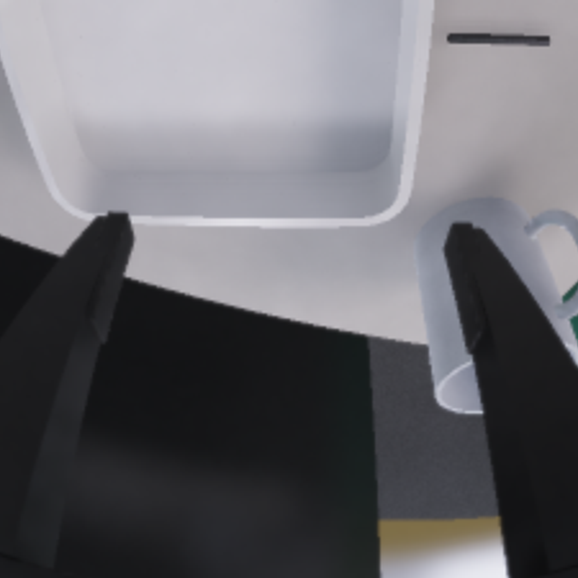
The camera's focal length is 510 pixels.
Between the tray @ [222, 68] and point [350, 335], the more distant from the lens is point [350, 335].
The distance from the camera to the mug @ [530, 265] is 28.6 cm.
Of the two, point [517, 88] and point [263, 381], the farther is point [263, 381].
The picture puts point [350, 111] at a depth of 26.9 cm.
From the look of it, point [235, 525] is 60.1 cm from the camera.
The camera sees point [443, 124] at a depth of 27.6 cm.
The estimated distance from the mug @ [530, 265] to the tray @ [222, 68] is 21.2 cm.
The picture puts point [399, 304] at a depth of 41.6 cm.
